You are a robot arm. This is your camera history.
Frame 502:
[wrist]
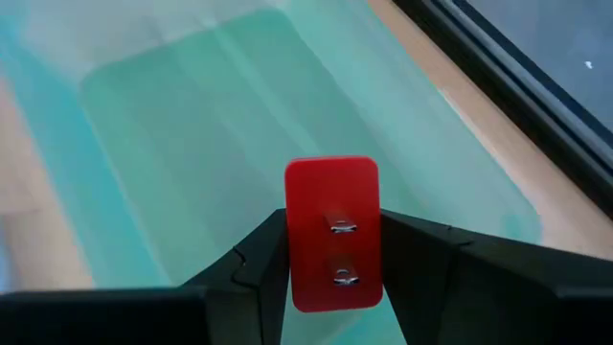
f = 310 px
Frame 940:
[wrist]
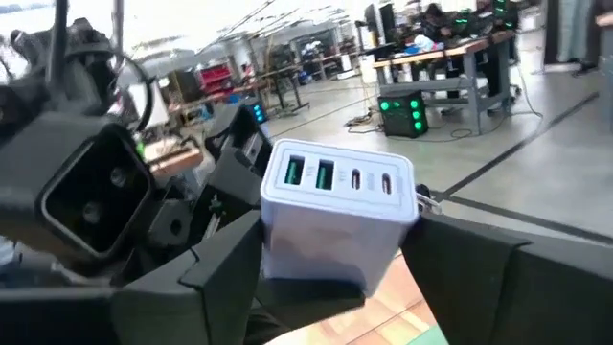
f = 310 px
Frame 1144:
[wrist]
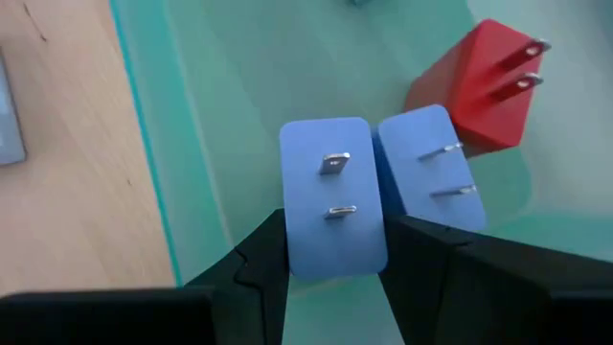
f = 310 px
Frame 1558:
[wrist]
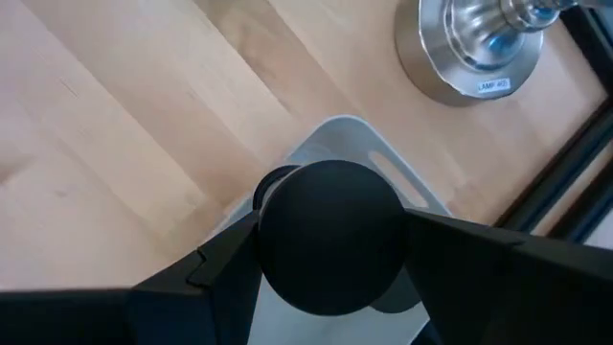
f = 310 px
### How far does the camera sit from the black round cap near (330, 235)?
91 millimetres

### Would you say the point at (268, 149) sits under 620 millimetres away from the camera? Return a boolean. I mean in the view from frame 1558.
true

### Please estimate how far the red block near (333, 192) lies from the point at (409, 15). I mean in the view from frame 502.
252 millimetres

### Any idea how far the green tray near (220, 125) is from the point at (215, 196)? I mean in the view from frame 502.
52 millimetres

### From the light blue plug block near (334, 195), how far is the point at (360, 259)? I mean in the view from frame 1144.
19 millimetres

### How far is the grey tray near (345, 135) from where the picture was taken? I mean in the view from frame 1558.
204 millimetres

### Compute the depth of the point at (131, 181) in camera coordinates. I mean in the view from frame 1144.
145 millimetres

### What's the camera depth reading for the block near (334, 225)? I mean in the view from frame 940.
91 millimetres

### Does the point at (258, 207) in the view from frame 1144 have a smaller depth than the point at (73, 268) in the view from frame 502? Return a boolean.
true

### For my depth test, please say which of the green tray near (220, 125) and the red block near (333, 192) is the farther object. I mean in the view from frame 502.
the green tray

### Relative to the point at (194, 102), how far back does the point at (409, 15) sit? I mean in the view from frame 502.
56 millimetres

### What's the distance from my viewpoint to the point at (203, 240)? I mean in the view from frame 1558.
243 millimetres

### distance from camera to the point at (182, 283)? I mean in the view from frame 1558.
58 millimetres

